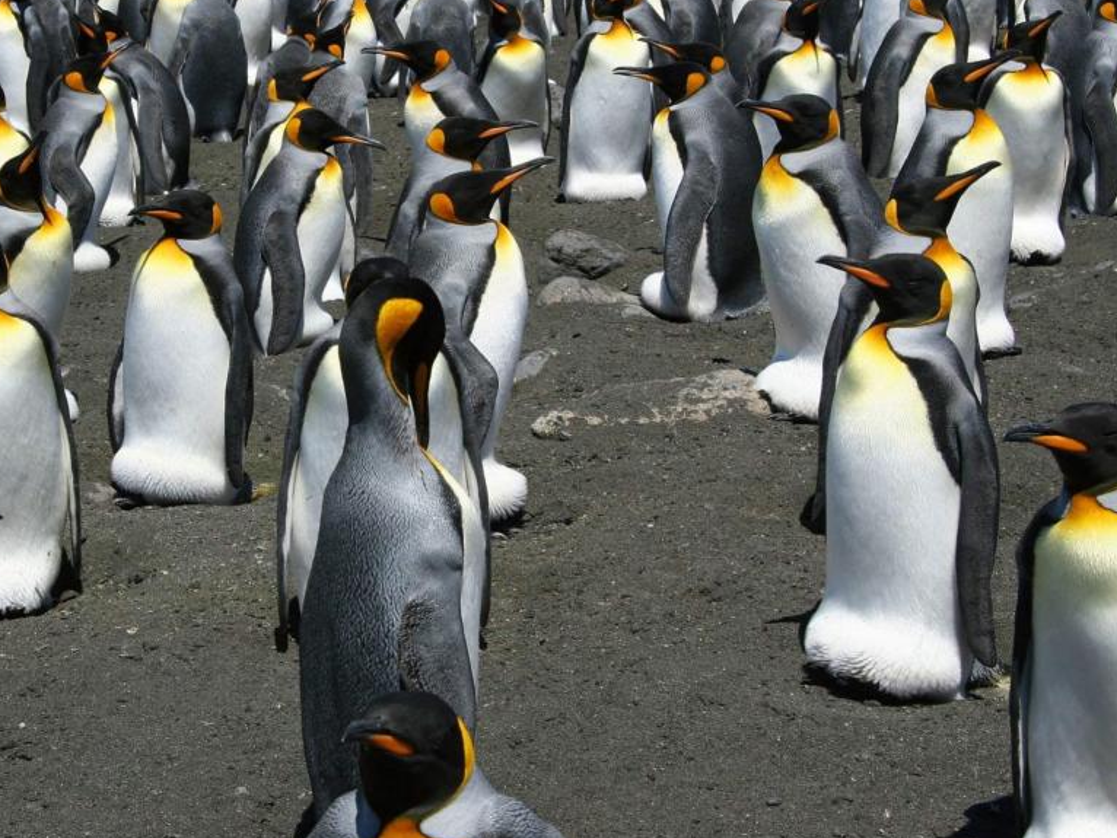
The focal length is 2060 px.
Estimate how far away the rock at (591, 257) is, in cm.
943.0
